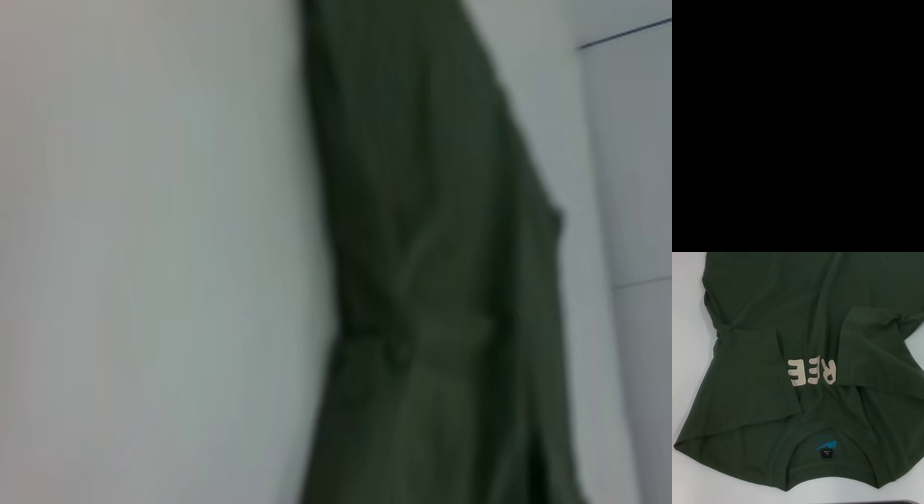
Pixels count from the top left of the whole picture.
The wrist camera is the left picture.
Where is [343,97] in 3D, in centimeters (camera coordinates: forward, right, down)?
(43.4, 0.3, -7.0)

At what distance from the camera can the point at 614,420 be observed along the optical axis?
1.000 meters

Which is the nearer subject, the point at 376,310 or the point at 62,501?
the point at 62,501

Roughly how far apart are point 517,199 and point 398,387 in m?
0.365

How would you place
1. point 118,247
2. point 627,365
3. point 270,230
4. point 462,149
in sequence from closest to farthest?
point 118,247, point 270,230, point 462,149, point 627,365

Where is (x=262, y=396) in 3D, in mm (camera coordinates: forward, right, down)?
(326, -26, 50)

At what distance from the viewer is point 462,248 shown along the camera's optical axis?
589mm

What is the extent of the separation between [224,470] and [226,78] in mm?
148

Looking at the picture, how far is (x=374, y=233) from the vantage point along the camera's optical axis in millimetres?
401

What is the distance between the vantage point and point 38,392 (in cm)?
22.5

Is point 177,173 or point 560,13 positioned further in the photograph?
point 560,13

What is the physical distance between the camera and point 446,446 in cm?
45.7

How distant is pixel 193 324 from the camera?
29.5cm

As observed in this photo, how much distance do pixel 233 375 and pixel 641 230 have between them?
38.86 inches

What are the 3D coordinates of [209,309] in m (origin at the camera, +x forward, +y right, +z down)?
(0.306, -0.041, 0.019)

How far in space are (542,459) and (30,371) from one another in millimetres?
429

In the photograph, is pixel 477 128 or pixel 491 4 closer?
pixel 477 128

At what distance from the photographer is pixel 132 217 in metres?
0.277

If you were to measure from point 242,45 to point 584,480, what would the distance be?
0.548 meters

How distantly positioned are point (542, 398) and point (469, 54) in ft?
0.843

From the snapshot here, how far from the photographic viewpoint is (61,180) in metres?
0.252

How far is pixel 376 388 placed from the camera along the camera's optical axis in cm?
36.9

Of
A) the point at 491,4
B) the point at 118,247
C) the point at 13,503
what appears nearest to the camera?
the point at 13,503
